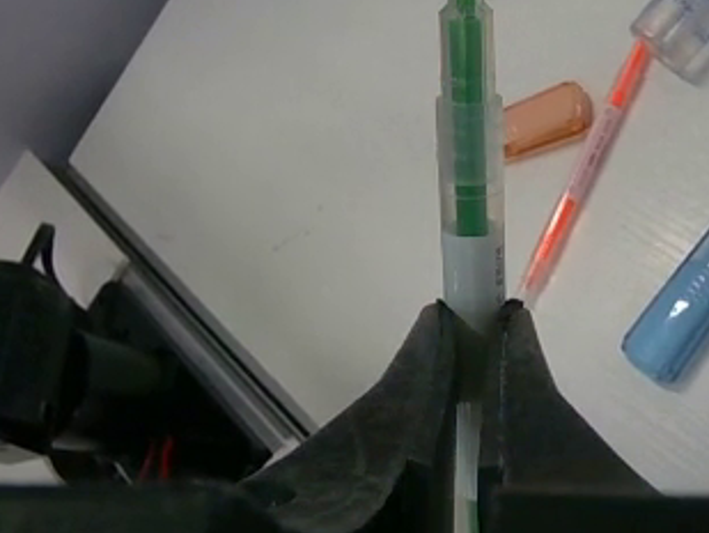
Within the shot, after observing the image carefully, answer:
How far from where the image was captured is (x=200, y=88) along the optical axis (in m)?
0.639

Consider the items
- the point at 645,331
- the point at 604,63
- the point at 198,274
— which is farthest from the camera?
the point at 198,274

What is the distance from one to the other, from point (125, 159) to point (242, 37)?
126 mm

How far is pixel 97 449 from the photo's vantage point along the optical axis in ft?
1.698

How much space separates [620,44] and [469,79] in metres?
0.317

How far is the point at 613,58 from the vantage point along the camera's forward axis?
0.415m

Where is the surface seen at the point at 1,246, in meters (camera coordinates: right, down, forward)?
(-0.260, -0.016, 0.726)

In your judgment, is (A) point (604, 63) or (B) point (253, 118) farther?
(B) point (253, 118)

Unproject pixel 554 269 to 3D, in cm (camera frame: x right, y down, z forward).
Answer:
(9.1, 0.2, 40.4)

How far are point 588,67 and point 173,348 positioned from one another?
288 mm

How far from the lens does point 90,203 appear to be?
2.240 ft

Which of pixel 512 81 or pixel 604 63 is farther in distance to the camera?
pixel 512 81

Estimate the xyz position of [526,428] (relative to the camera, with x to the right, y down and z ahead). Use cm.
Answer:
(1.8, 1.7, 9.3)

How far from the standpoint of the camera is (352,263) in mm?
490

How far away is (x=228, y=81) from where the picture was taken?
0.618 metres

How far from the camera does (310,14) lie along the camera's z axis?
583mm

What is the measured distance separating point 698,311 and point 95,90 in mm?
558

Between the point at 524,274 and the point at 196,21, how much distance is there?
37.0 cm

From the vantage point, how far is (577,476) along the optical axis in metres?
0.079

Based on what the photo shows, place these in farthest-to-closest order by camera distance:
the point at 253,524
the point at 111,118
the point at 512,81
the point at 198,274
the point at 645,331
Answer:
the point at 111,118 → the point at 198,274 → the point at 512,81 → the point at 645,331 → the point at 253,524

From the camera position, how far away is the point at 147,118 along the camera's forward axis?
0.670 m

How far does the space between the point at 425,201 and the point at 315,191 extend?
0.083 m

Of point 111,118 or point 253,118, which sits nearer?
point 253,118
